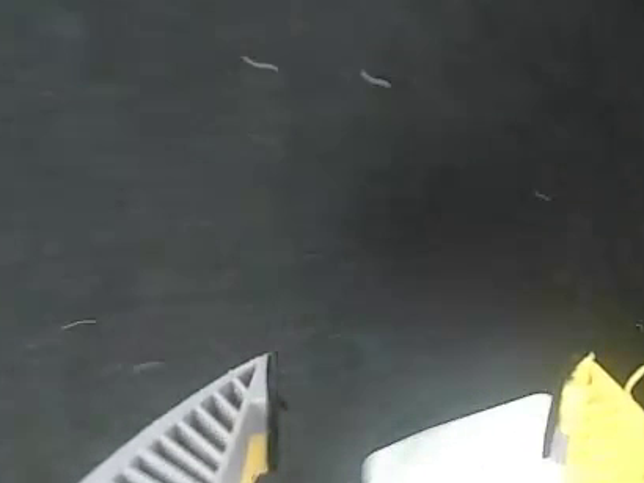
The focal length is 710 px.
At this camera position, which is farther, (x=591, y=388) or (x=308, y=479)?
(x=308, y=479)

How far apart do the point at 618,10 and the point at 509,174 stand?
0.05 meters

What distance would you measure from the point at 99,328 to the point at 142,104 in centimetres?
5.5

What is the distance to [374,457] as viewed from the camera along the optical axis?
0.584 ft

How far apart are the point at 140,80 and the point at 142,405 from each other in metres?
0.08

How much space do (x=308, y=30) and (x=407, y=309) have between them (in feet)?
0.24

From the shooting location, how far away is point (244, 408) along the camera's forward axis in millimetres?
109

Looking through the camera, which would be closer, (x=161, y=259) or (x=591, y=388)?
(x=591, y=388)

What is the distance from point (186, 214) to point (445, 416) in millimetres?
82

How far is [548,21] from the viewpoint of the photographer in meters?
0.18

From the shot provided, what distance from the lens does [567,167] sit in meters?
0.18

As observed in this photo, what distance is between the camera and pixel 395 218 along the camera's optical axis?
0.583 feet

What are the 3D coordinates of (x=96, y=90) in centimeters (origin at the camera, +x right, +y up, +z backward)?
(-5.3, 3.6, -17.4)

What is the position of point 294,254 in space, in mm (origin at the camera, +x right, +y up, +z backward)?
(-7, -3, -177)

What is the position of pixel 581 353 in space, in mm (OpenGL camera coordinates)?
(66, -29, -178)

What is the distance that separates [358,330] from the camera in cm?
17.8

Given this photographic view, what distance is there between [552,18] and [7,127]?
133mm

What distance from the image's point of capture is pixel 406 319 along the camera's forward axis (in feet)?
0.59

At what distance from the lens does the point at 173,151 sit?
0.573 feet

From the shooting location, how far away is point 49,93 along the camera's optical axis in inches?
6.83
